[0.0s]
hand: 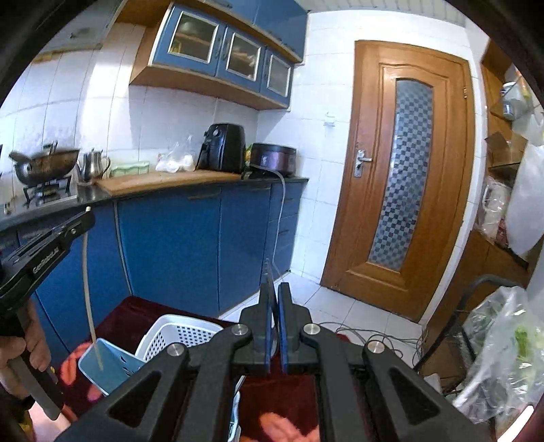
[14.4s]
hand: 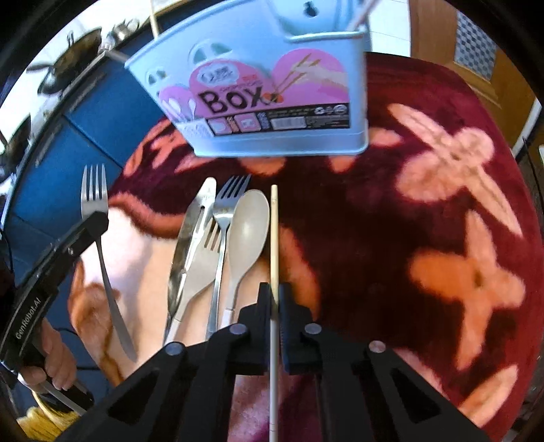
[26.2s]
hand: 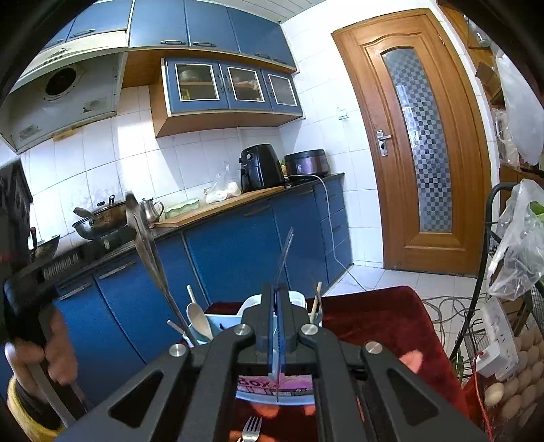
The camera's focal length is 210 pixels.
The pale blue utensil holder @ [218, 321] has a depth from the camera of 29.9 cm.
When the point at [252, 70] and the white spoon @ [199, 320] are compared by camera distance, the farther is the point at [252, 70].
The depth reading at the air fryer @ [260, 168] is 119.2 cm.
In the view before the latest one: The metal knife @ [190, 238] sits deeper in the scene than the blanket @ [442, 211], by 4.3 cm.
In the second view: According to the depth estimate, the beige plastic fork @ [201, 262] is 14.7 cm from the camera.
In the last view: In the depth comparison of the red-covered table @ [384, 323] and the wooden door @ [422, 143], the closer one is the red-covered table.
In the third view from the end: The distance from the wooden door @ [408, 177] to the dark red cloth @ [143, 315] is 142.8 cm.
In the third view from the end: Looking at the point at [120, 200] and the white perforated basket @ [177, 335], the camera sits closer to the white perforated basket @ [177, 335].
